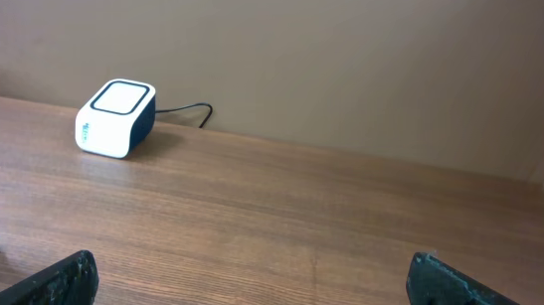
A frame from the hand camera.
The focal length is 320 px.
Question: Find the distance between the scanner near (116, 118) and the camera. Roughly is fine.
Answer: roughly 46 cm

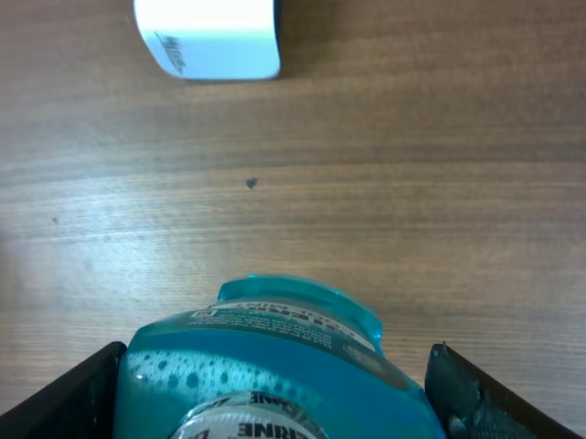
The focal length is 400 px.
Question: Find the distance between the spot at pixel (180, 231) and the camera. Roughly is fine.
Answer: roughly 29 cm

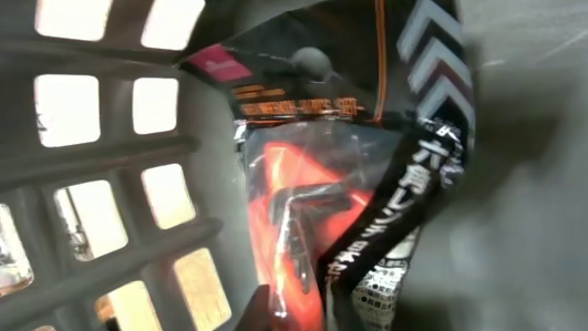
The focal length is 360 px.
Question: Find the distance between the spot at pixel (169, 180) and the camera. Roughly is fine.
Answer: roughly 11 cm

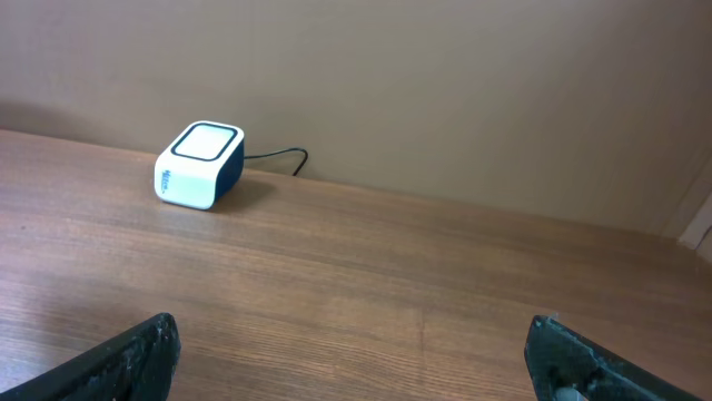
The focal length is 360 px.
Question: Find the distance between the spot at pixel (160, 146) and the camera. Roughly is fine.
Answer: roughly 65 cm

